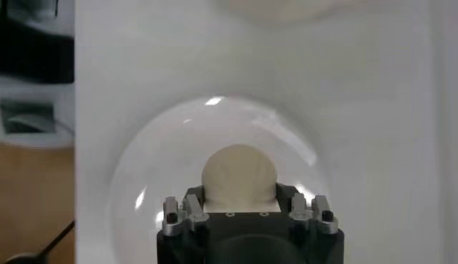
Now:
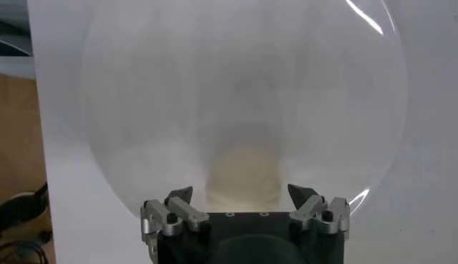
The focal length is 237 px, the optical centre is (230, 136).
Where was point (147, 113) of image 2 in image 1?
[150, 214]
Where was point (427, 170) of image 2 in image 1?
[353, 244]
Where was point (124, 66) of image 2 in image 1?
[136, 185]
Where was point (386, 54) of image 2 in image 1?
[310, 168]
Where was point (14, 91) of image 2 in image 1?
[26, 157]
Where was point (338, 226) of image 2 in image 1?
on the gripper
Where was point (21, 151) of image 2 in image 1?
[25, 211]
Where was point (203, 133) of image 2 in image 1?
hidden
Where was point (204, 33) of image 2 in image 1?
[189, 159]
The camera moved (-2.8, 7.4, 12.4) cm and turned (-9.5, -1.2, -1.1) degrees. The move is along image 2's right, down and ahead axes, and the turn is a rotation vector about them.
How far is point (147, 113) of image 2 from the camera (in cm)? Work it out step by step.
Same point in image 1: (150, 214)
Lens distortion: small
Without the rotation = (150, 214) rotated by (9.5, 1.2, 1.1) degrees = (157, 171)
Parallax in y = 171 − 113 = 58 px
Pixels from centre = 171 − 136 = 35 px
Depth = (focal length × move down − pixels from centre × move ahead) / parallax = (237 × 7.4 − 35 × 12.4) / 58 = (1753.8 − 434) / 58 = 1319.8 / 58 = 22.8 cm
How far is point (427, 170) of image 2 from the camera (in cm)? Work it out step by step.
Same point in image 1: (353, 244)
Lens distortion: small
Without the rotation = (353, 244) rotated by (9.5, 1.2, 1.1) degrees = (350, 203)
Parallax in x = 350 − 427 = -77 px
Pixels from centre = 350 − 230 = 120 px
Depth = (focal length × move right − pixels from centre × move ahead) / parallax = (237 × (-2.8) − 120 × 12.4) / (-77) = (-663.6 − 1488) / (-77) = -2151.6 / (-77) = 27.9 cm
